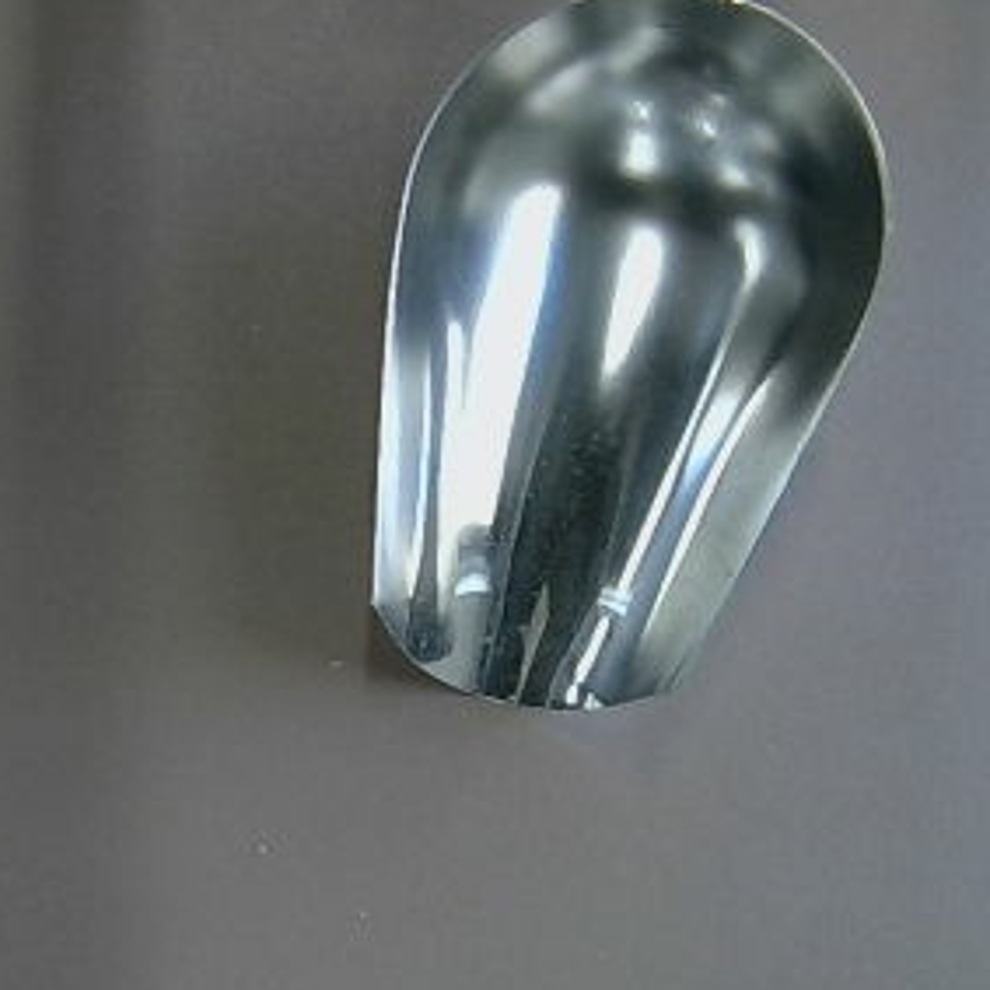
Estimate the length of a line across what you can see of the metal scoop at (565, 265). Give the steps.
Actual size ≈ 9.4 cm
Edges: (397, 245), (865, 303)
Size in the image = sqrt((865 - 397)^2 + (303 - 245)^2) = 472 px
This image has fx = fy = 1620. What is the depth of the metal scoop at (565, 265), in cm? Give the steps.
Distance from the camera = focal length * actual size / size in the image = 1620 * 9.4 / 472 = 32.3 cm
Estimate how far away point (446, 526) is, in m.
0.34
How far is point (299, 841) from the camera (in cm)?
36.0
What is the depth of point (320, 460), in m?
0.36
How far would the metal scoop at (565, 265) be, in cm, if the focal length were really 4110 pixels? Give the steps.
Distance from the camera = focal length * actual size / size in the image = 4110 * 9.4 / 472 = 81.9 cm
